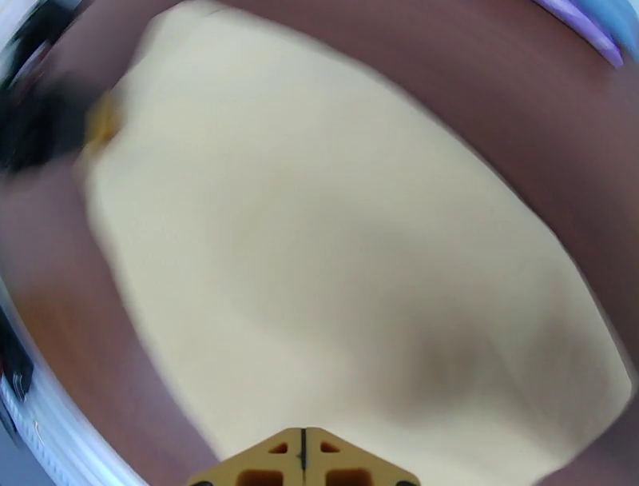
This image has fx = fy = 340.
Relative to the camera, is the spot at (408, 325) nearer than the spot at (94, 31)?

yep

Which is closer to the camera if you compare the spot at (363, 425) and the spot at (112, 338)?

the spot at (363, 425)

camera to the spot at (375, 265) distance pls

17.2 cm

please estimate depth for the spot at (235, 440)

18.1 cm

